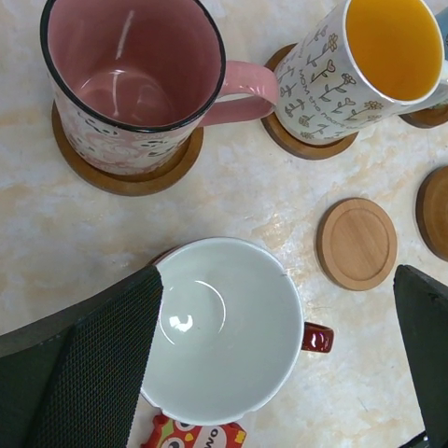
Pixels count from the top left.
Q1. pointing line of jaws within 0.05 m of the pink mug at [143, 72]
Write 1 for yes and 0 for no.
A1. 0

Q2. How far ahead of your fingertips is the patterned mug at [345, 74], counting only the way the gripper faces?
A2. 0.16 m

Q3. So how far away from us is the pink mug at [143, 72] in this picture?
A3. 0.30 m

Q4. How far laterally do the gripper fingers have to travel to be aligned with the patterned mug at [345, 74]?
A4. Right: 0.04 m

